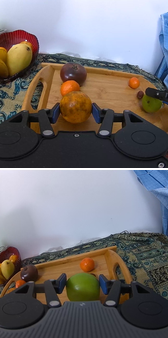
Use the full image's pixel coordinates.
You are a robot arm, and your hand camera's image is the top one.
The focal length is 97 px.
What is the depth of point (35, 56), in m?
0.276
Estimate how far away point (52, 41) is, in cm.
44.0
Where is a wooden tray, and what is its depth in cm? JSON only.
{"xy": [109, 72], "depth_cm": 30.0}
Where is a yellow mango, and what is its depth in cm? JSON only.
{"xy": [18, 58], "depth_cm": 21.1}
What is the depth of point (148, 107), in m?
0.175
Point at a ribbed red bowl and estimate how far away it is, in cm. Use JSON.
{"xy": [10, 38], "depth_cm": 28.2}
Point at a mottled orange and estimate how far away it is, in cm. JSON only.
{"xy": [75, 107], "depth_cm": 12.4}
